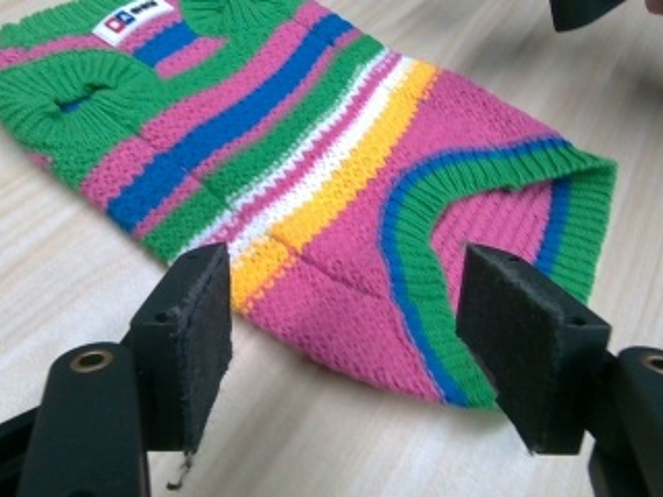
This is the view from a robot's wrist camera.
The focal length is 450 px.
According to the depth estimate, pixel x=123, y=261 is 16 centimeters from the camera.
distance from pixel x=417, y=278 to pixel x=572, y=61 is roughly 20 centimeters
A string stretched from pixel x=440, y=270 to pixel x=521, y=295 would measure 9 centimeters.
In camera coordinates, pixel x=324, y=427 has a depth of 15 centimeters.
